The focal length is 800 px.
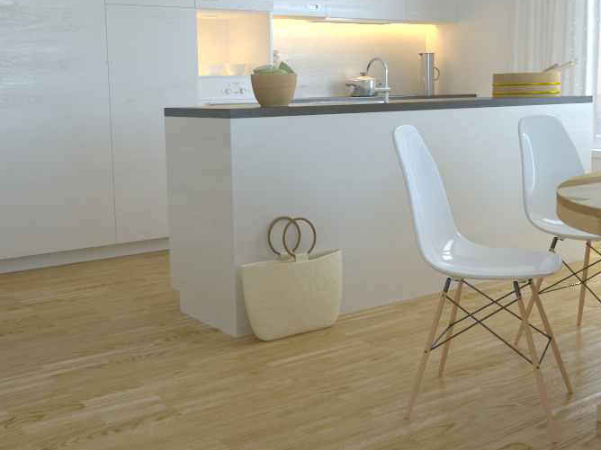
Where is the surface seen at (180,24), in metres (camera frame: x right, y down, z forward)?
(-0.76, -1.26, 4.94)

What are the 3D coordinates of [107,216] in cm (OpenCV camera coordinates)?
(-117, -5, 483)

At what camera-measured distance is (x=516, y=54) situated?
611 cm

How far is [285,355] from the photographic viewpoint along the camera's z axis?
3.11 m

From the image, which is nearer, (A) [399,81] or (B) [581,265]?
(B) [581,265]

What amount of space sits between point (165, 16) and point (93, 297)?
6.19 ft

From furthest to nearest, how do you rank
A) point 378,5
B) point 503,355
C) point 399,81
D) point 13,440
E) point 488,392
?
point 399,81 > point 378,5 > point 503,355 > point 488,392 > point 13,440

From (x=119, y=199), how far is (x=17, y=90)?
0.89 m

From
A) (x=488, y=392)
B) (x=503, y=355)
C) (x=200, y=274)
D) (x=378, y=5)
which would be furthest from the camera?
(x=378, y=5)

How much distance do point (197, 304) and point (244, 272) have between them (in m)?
0.48

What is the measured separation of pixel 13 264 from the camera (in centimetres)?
463

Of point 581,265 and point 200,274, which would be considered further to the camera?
point 581,265

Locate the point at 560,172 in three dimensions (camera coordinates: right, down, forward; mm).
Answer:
(1058, -214, 3256)

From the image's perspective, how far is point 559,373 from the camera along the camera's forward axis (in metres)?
2.87

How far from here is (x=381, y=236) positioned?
12.2 ft

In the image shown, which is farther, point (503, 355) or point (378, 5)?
point (378, 5)

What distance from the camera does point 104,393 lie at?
275 centimetres

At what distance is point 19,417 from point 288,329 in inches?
45.1

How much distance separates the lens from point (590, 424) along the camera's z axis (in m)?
2.45

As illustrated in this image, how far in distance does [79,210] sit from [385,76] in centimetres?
208

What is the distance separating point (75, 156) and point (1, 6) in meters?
0.93

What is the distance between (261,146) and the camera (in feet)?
10.8

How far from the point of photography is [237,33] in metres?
5.69
